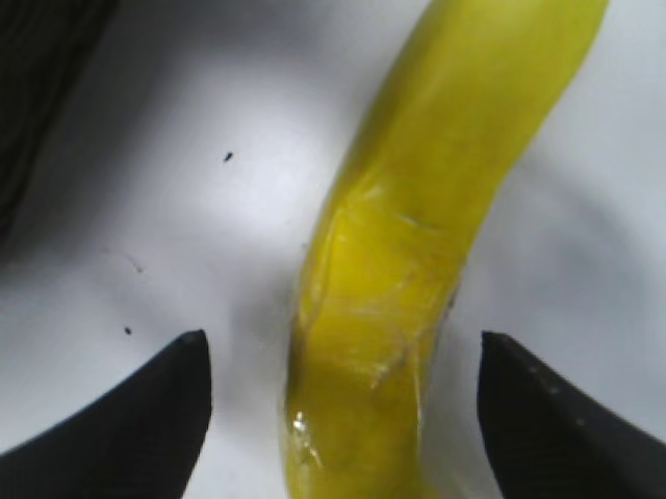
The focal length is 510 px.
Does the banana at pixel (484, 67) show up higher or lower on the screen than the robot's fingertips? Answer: Higher
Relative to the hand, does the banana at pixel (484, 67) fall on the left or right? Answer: Right
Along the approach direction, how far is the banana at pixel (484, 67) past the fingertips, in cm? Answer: ~1.8 centimeters
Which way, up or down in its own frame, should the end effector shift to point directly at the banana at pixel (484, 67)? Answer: Up
